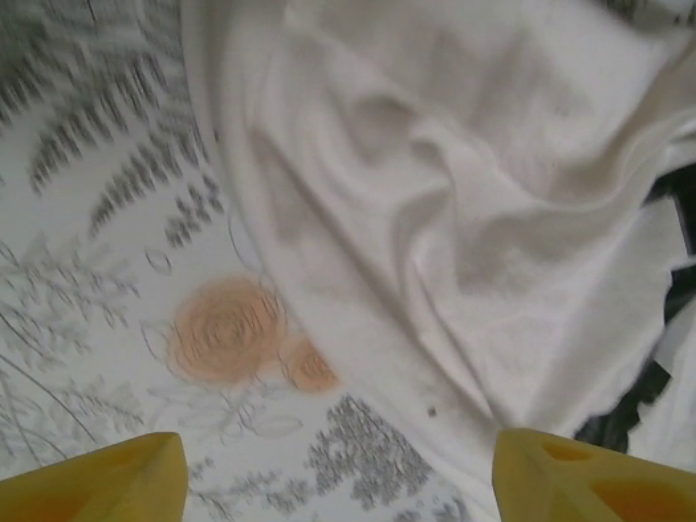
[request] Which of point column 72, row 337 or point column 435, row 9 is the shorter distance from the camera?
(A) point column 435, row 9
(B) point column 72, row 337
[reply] B
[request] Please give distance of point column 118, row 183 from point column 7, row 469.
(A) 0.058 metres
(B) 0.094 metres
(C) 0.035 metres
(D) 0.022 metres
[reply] B
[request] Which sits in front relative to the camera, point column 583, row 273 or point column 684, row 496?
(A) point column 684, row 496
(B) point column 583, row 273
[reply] A
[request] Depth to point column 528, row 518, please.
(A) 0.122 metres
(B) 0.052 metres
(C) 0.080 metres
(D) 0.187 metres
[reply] C
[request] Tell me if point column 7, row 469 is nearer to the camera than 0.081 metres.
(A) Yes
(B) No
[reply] B
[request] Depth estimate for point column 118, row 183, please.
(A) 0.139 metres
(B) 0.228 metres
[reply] A
